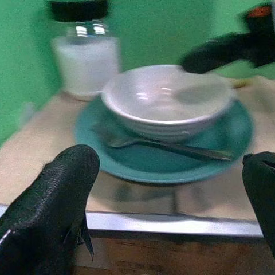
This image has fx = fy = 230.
Tell which is farther away: point x=82, y=37 or point x=141, y=202. Point x=82, y=37.
When you look at this photo, can you tell me which of the two, the metal fork located at x=171, y=148 or point x=59, y=59, is positioned farther away from the camera that took it? Point x=59, y=59.
What's the front-to-back distance from point x=160, y=115 to point x=253, y=85, relative to the camera? 96 mm.
What's the camera's distance to point x=163, y=148? 287 mm.
Determine whether point x=58, y=107 is located at a distance greater than 700 mm from the camera. No.
Not the pixel distance, the real one: how far is the metal fork located at x=171, y=148 from point x=253, y=85? 267 mm.
